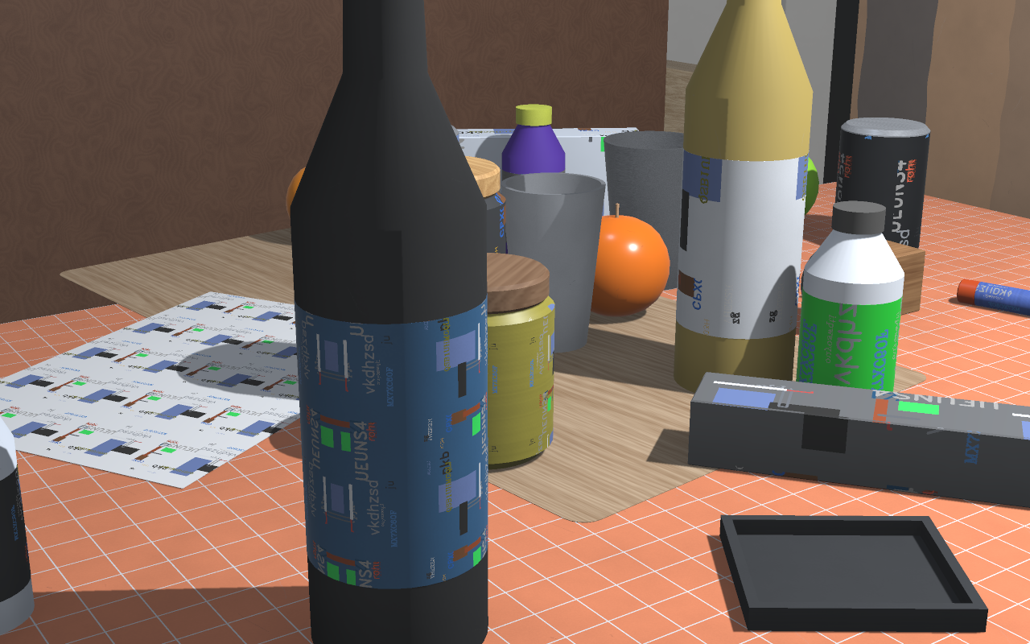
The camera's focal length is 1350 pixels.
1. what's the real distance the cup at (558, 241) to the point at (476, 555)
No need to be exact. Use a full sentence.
The vector from the cup at (558, 241) to the point at (476, 555) has a length of 0.37 meters.
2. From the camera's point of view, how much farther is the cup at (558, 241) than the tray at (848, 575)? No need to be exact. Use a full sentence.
The depth of the cup at (558, 241) exceeds that of the tray at (848, 575) by 0.27 meters.
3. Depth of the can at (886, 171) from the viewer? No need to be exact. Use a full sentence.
Looking through the camera, the can at (886, 171) is about 1.13 meters away.
